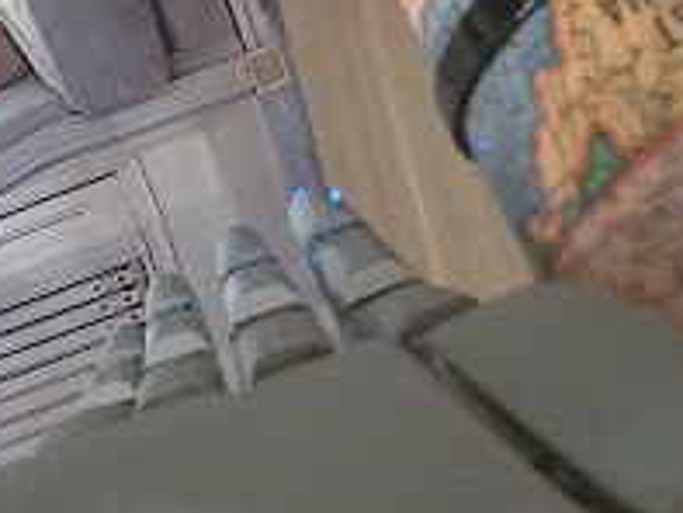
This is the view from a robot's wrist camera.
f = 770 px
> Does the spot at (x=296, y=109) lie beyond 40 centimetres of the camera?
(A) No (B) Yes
(B)
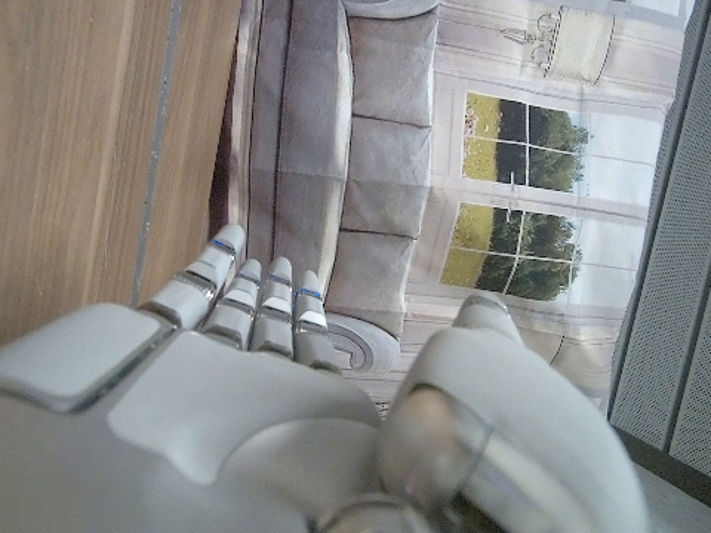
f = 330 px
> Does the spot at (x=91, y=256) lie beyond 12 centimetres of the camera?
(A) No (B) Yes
(B)
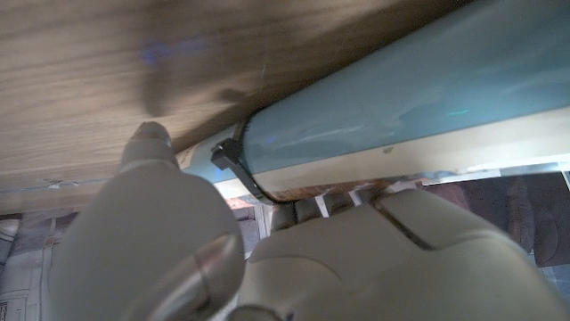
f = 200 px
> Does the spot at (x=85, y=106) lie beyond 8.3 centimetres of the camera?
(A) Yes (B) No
(A)
